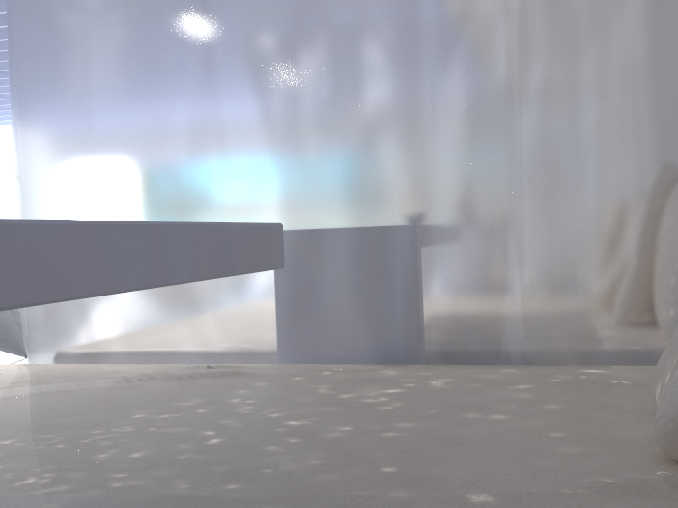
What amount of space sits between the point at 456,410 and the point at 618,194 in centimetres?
88

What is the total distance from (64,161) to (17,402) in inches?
38.5

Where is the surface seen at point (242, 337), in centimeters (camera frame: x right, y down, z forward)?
(-27, 23, 239)

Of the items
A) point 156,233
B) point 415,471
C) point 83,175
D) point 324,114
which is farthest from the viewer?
point 83,175

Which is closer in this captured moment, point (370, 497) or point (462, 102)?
point (370, 497)

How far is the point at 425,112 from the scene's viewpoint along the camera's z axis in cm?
229

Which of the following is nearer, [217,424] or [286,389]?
[217,424]

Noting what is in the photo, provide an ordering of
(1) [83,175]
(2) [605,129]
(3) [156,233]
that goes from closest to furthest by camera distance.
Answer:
1. (3) [156,233]
2. (2) [605,129]
3. (1) [83,175]

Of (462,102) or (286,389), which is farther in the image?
(462,102)

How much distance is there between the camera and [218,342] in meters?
2.42

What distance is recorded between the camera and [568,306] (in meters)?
2.20

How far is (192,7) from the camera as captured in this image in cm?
242

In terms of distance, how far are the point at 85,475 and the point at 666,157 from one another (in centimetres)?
159

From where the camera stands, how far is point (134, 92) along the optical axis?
8.17 ft

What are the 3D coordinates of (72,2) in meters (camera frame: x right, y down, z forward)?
(-0.80, -0.75, 2.52)

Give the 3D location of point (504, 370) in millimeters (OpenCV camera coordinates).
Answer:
(382, 268, 1995)

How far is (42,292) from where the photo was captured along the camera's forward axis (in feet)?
2.15

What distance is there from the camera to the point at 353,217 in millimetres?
2322

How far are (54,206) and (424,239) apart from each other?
1132 millimetres

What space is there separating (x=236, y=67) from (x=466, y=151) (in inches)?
27.2

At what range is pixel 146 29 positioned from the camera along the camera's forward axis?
2.49 m

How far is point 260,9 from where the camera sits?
235 centimetres

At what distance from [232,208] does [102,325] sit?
53 centimetres
